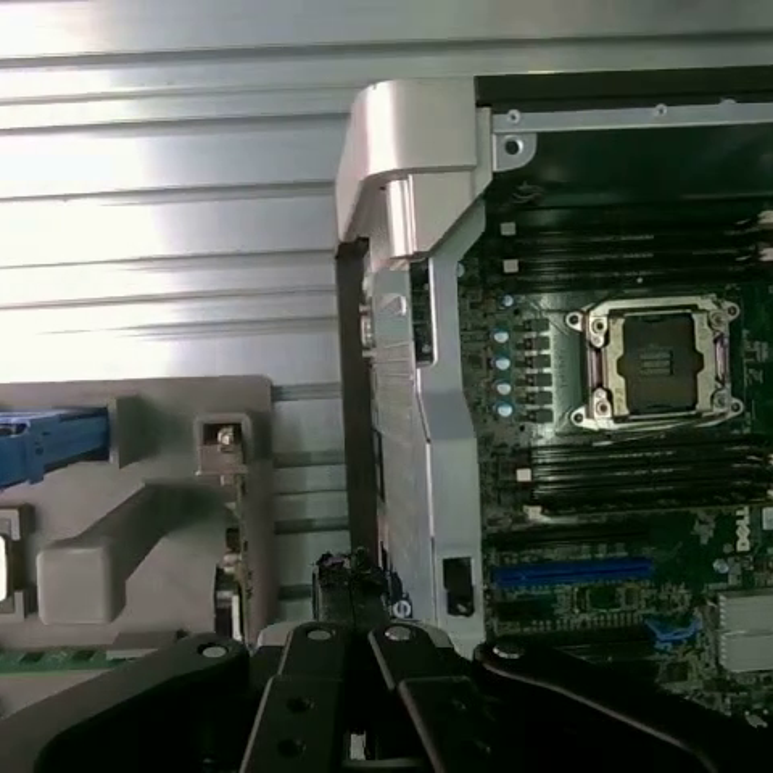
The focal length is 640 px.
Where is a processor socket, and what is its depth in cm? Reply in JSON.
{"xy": [657, 350], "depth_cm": 36.1}
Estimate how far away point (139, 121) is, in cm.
36.8
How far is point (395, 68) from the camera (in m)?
0.37
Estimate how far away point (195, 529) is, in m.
0.37
